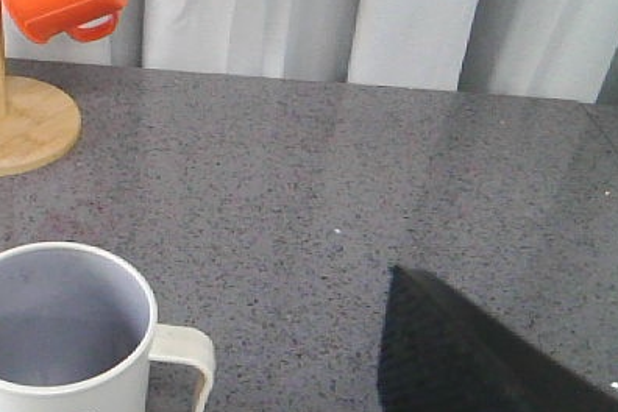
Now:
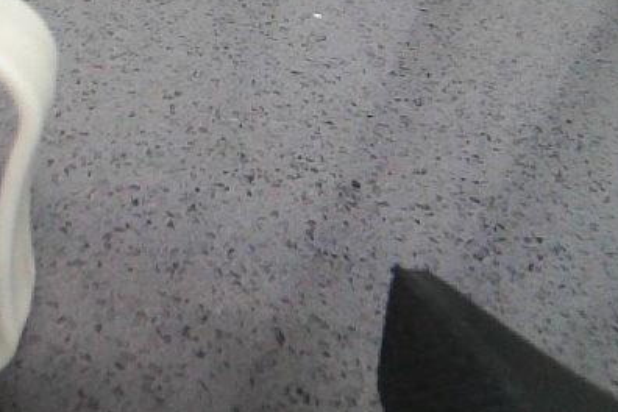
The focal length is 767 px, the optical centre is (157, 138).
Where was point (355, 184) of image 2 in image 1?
[357, 355]
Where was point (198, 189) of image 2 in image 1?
[271, 364]
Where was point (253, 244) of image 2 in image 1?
[303, 396]
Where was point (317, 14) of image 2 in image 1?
[337, 229]
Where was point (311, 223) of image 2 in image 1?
[333, 381]
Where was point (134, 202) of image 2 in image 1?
[239, 375]
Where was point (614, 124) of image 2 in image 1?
[522, 297]
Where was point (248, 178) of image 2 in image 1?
[298, 355]
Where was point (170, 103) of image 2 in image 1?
[252, 308]
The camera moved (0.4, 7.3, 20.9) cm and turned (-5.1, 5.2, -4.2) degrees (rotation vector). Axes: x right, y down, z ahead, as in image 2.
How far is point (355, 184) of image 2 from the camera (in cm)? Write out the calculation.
Same point in image 1: (357, 355)
Lens distortion: small
Without the rotation = (357, 355) rotated by (5.1, -5.2, 4.2) degrees = (268, 291)
Disparity in y = 291 - 184 = 107 px
Pixels from centre = 291 - 138 = 153 px
Depth = (focal length × move down - pixels from centre × move ahead) / disparity = (767 × 7.3 - 153 × 20.9) / 107 = (5599.1 - 3197.7) / 107 = 2401.4 / 107 = 22.4 cm
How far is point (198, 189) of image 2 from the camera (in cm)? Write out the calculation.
Same point in image 1: (271, 364)
Lens distortion: small
Without the rotation = (271, 364) rotated by (5.1, -5.2, 4.2) degrees = (185, 295)
Disparity in y = 295 - 189 = 106 px
Pixels from centre = 295 - 138 = 157 px
Depth = (focal length × move down - pixels from centre × move ahead) / disparity = (767 × 7.3 - 157 × 20.9) / 106 = (5599.1 - 3281.3) / 106 = 2317.8 / 106 = 21.9 cm
